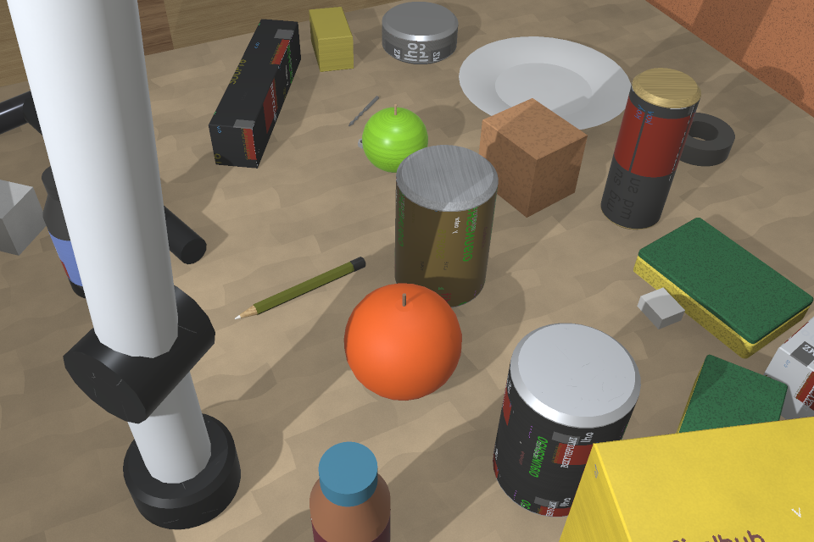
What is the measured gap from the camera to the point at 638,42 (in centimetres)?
92.1

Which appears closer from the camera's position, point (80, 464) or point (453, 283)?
point (80, 464)

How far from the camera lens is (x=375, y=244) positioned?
2.219 feet

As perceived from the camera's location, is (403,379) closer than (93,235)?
No

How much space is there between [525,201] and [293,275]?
21.1 centimetres

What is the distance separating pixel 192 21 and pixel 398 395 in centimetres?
255.9

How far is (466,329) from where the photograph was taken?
0.612 meters

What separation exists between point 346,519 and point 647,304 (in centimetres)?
32.1

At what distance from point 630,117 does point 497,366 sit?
225 mm

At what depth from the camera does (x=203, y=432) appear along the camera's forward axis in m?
0.472

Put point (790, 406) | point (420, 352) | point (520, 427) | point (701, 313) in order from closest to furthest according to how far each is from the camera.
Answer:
point (520, 427)
point (420, 352)
point (790, 406)
point (701, 313)

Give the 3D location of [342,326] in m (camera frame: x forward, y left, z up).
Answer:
(0.612, 0.049, -0.043)

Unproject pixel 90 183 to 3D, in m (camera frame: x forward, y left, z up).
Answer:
(0.300, 0.120, 0.033)

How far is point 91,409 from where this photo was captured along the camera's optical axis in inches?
21.82

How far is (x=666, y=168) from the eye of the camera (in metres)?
0.644

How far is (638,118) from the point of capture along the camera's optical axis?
0.619m

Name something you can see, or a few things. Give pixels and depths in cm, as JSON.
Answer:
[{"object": "box", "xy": [532, 155], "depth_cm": 66.0}, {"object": "can", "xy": [444, 221], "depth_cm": 55.5}]

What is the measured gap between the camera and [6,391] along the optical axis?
0.563 metres
